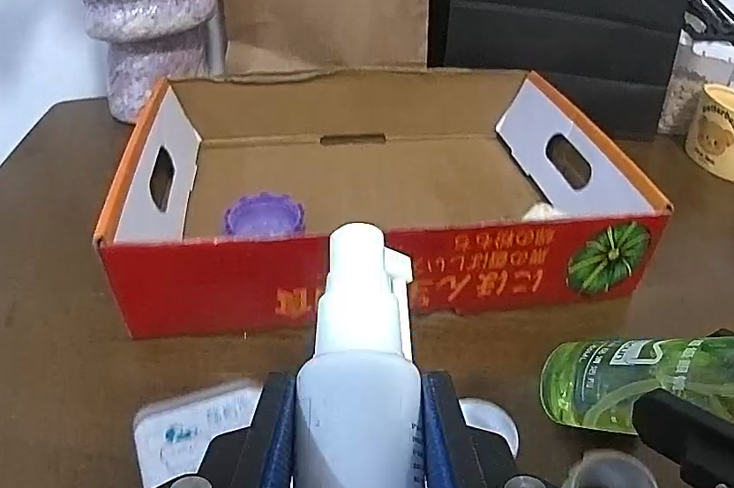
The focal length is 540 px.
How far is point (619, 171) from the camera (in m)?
0.336
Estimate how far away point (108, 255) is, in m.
0.245
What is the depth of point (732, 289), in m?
0.338
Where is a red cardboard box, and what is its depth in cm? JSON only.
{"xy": [448, 272], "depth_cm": 28.6}
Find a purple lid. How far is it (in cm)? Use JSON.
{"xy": [263, 217], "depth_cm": 34.5}
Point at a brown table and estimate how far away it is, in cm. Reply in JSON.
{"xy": [8, 358], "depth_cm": 26.8}
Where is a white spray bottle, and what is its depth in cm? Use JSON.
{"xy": [358, 463], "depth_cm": 9.9}
